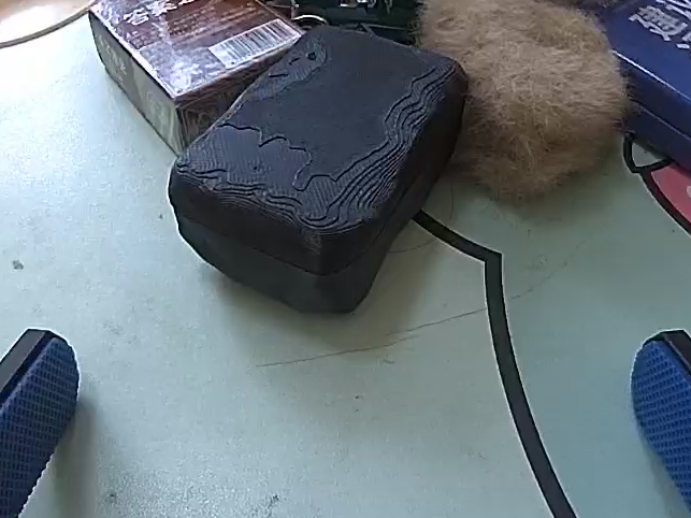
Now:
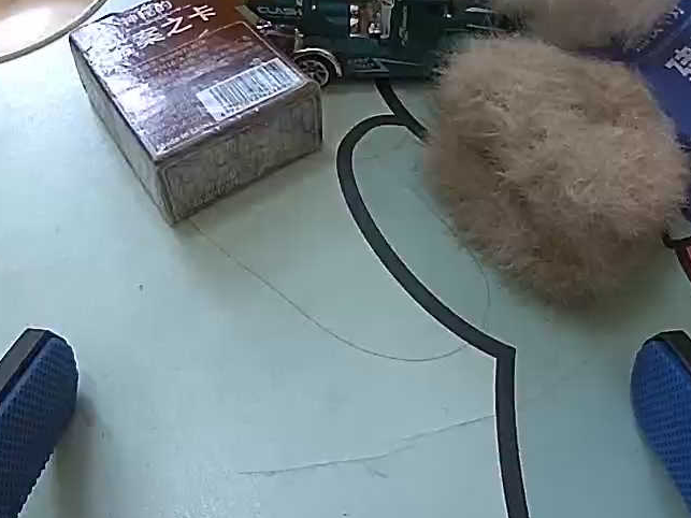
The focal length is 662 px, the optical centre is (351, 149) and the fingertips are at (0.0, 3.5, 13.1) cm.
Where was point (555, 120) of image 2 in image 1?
[506, 39]
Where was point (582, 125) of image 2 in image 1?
[533, 46]
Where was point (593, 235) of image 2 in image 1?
[549, 133]
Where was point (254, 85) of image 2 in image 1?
[260, 40]
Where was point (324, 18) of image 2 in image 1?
out of view
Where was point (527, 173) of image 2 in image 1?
[483, 79]
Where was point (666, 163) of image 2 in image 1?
[612, 78]
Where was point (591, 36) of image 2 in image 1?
out of view
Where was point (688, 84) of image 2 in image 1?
[648, 34]
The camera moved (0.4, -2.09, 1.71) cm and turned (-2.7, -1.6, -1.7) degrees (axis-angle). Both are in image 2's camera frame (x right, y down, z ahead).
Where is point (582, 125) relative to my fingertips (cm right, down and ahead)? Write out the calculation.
Match in image 1: (533, 46)
Lens distortion: small
Without the rotation = (533, 46) rotated by (2.7, 1.6, 1.7) degrees = (558, 19)
Disparity in y = 19 - 125 = -106 px
Pixels from centre = 19 - 149 = -130 px
Depth = (focal length * move down - pixels from centre * move ahead) / disparity = (662 * (-2.09) - (-130) * 1.71) / (-106) = (-1383.58 - (-222.3)) / (-106) = -1161.28 / (-106) = 11.0 cm
Right of the camera: about 4.0 cm
Down from the camera: about -0.4 cm
Offset = (right, down, depth) - fingertips = (4.0, -0.4, 11.0) - (0.0, 3.5, 13.1) = (4.0, -3.9, -2.1) cm
Between the fingers? no
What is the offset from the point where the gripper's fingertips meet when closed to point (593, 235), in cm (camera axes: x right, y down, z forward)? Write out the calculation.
Match in image 1: (549, 133)
Lens distortion: small
Without the rotation = (549, 133) rotated by (2.7, 1.6, 1.7) degrees = (571, 108)
Disparity in y = 108 - 235 = -127 px
Pixels from centre = 108 - 149 = -41 px
Depth = (focal length * move down - pixels from centre * move ahead) / disparity = (662 * (-2.09) - (-41) * 1.71) / (-127) = (-1383.58 - (-70.11)) / (-127) = -1313.47 / (-127) = 10.3 cm
Right of the camera: about 4.0 cm
Down from the camera: about 1.4 cm
Offset = (right, down, depth) - fingertips = (4.0, 1.4, 10.3) - (0.0, 3.5, 13.1) = (4.0, -2.1, -2.8) cm
Between the fingers? no
